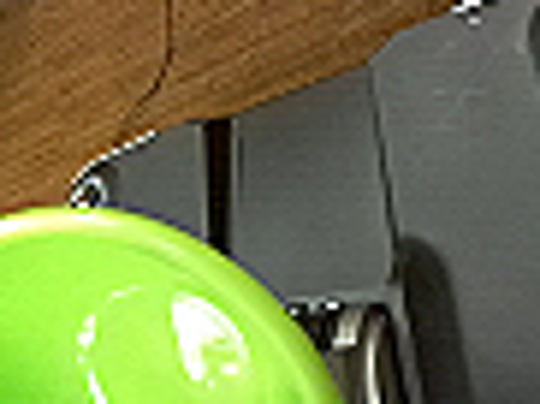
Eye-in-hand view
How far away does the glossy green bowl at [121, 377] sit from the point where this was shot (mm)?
152
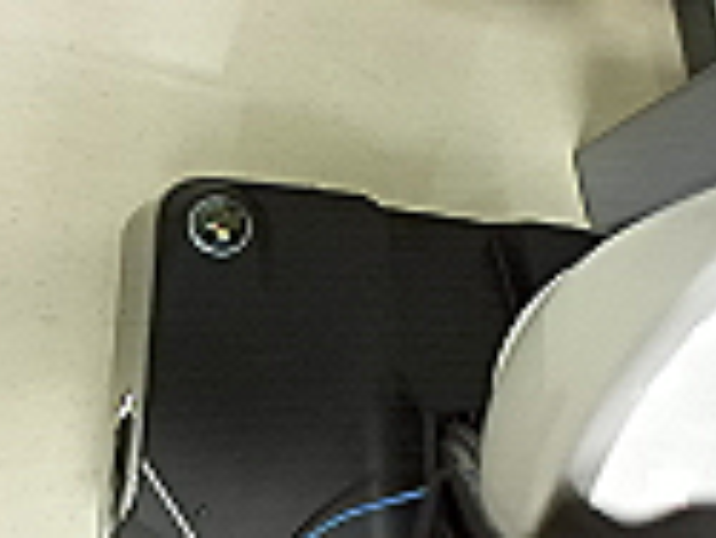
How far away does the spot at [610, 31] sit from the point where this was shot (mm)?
1198
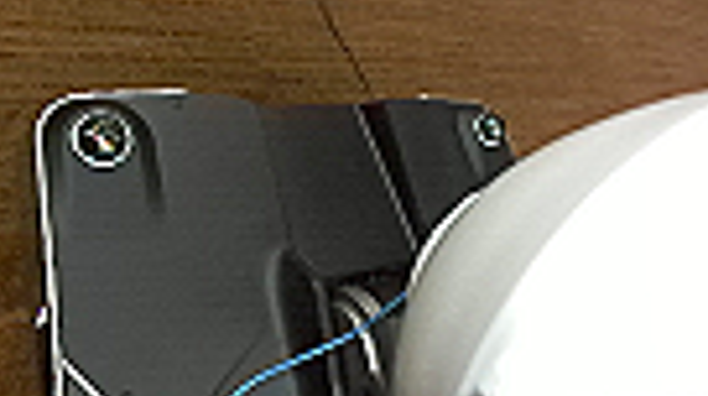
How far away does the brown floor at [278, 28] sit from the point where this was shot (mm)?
753
